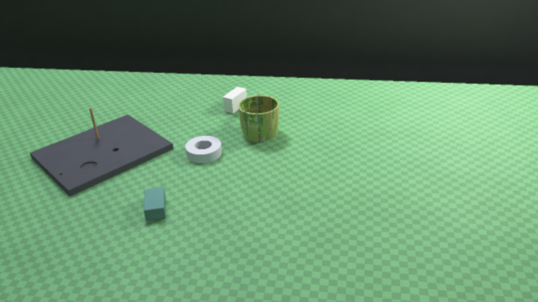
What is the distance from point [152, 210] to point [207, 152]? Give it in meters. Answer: roughly 0.17 metres
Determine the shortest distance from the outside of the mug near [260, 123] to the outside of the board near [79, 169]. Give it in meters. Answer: roughly 0.13 metres
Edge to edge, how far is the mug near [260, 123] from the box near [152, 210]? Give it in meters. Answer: roughly 0.21 metres
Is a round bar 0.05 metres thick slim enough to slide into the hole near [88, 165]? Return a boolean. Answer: false
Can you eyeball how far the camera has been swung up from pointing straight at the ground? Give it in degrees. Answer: roughly 58 degrees
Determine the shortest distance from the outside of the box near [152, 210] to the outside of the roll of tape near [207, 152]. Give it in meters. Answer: roughly 0.11 metres
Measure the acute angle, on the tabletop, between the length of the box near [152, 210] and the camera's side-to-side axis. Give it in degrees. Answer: roughly 81 degrees
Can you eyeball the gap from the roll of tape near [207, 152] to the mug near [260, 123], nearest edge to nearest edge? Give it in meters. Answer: roughly 0.05 metres
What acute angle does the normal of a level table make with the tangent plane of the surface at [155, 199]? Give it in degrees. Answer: roughly 90 degrees
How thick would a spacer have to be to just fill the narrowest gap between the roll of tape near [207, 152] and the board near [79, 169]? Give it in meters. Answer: roughly 0.03 metres
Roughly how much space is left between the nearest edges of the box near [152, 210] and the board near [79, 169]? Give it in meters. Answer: roughly 0.10 metres
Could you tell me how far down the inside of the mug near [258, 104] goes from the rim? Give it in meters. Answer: roughly 0.06 metres
